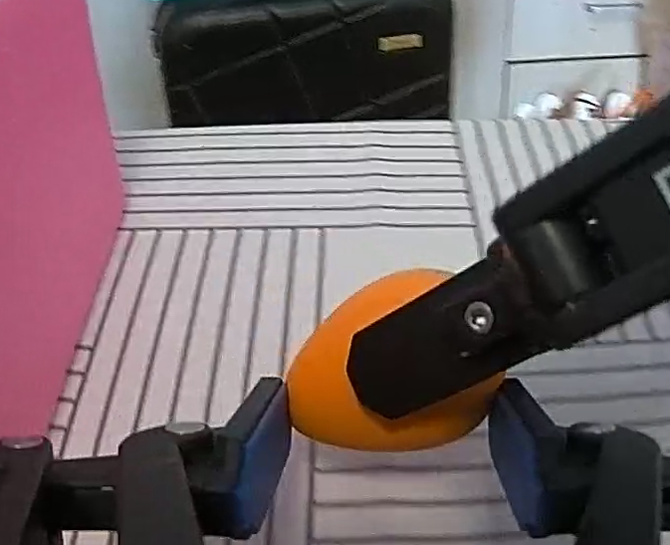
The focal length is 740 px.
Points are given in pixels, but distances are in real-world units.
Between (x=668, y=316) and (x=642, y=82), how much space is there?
104.3cm

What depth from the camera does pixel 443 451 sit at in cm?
19.4

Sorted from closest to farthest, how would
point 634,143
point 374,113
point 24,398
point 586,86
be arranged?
1. point 634,143
2. point 24,398
3. point 374,113
4. point 586,86

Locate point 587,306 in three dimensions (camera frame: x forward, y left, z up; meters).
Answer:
(0.080, -0.028, -0.004)

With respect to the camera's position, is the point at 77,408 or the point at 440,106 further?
the point at 440,106

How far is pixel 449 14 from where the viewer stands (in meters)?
0.834

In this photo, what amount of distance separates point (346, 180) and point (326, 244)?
40 mm

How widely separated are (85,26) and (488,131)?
176 millimetres

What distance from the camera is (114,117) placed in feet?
3.593

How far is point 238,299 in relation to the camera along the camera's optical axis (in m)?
0.243

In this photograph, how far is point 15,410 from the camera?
7.10 inches

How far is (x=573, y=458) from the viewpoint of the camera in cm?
10.7

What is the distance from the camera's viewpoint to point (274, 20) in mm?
796

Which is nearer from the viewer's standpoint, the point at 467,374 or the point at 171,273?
the point at 467,374

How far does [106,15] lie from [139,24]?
5.2 cm

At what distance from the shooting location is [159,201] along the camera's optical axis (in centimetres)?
28.5

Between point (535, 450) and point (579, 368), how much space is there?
0.362 ft

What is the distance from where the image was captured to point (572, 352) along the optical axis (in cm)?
21.9

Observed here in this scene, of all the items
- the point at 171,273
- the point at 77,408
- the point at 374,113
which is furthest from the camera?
the point at 374,113

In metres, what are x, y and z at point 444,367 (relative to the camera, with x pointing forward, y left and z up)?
(0.131, -0.019, -0.017)

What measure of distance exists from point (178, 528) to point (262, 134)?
25.8cm

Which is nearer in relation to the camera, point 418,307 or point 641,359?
point 418,307

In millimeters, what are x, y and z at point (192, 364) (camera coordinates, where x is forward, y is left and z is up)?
(221, 43, -28)
